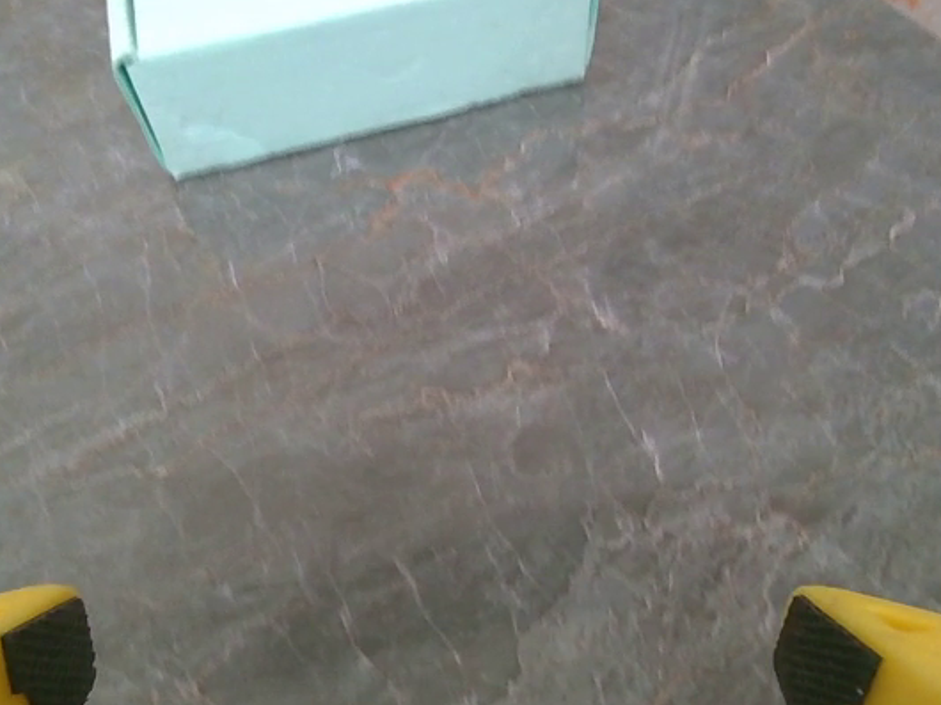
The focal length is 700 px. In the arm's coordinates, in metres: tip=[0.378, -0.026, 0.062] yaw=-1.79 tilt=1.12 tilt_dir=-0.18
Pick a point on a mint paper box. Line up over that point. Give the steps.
Mint paper box: at (355, 36)
Where the gripper would land: (456, 700)
Offset right in the image ≈ -0.024 m
Offset up in the image ≈ 0.181 m
Image right, in the arm's axes = (cos(yaw), sin(yaw)) = (cos(-1.79), sin(-1.79)) = (-0.217, -0.976)
Image up, in the arm's axes = (-sin(yaw), cos(yaw)) = (0.976, -0.217)
Move = offset right * image right + offset up * image up = -0.024 * (-0.217, -0.976) + 0.181 * (0.976, -0.217) = (0.182, -0.016) m
New position = tip + move = (0.378, -0.026) + (0.182, -0.016) = (0.560, -0.042) m
Distance to move = sqrt(0.182^2 + (-0.016)^2) = 0.183 m
Lined up to begin with (within 0.02 m)? 0.183 >= 0.02, so no
